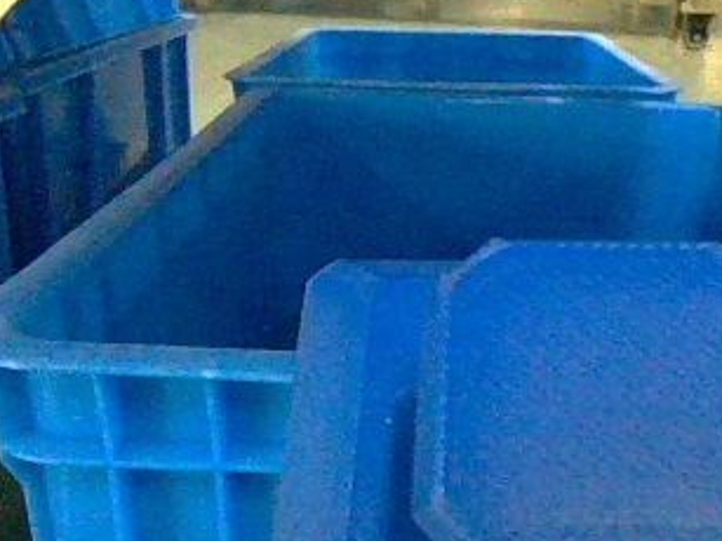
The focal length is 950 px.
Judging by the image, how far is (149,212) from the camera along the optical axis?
14.21 inches

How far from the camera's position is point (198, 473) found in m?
0.240

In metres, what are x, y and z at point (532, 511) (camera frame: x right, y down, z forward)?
(0.010, 0.015, 0.056)

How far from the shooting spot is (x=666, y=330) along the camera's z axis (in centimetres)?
6.5

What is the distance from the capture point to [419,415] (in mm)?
62

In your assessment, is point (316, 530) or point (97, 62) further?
point (97, 62)

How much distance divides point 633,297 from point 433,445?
19 mm

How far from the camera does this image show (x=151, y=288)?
0.363m

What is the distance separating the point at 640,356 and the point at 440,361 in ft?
0.045

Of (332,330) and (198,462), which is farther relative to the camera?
(198,462)

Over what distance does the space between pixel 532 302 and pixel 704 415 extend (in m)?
0.014

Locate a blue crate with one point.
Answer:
[572, 212]

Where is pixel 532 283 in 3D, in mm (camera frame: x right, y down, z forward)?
(13, 1, 69)

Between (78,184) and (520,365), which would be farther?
(78,184)

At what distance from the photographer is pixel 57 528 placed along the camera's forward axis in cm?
25.5

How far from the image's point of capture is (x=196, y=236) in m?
0.436

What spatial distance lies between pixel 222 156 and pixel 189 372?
282 millimetres

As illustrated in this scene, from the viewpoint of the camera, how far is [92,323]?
30.1cm
